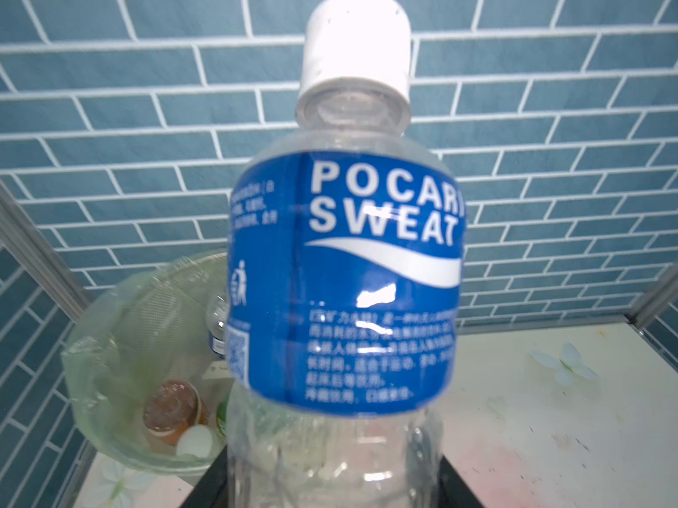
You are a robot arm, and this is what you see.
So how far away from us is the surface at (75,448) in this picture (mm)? Its depth is about 472mm.
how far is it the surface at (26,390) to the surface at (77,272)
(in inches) Around 7.2in, point to point.
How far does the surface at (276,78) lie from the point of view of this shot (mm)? Roughly 357mm.
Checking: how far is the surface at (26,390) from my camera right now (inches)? Approximately 15.8in.
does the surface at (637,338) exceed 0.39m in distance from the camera yes
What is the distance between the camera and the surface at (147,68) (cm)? Roughly 33.6cm from the viewpoint.
